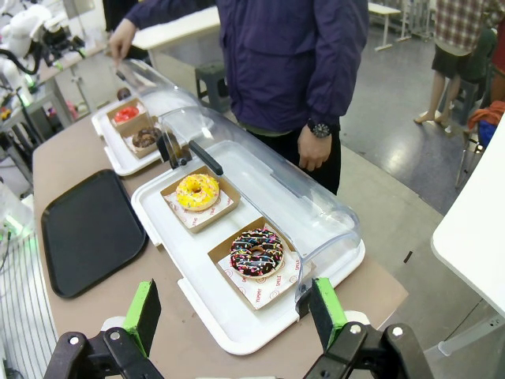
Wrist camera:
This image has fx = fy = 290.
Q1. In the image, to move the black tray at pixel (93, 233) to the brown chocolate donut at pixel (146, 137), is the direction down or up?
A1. up

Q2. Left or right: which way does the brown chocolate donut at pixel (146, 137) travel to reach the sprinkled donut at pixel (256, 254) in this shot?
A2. right

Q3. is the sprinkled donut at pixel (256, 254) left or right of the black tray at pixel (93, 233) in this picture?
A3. right

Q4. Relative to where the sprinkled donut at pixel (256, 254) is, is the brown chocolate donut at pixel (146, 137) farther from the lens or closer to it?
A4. farther

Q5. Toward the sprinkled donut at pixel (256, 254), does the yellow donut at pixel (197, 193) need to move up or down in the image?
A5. down

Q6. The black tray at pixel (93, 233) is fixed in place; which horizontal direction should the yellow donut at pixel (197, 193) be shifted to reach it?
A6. left

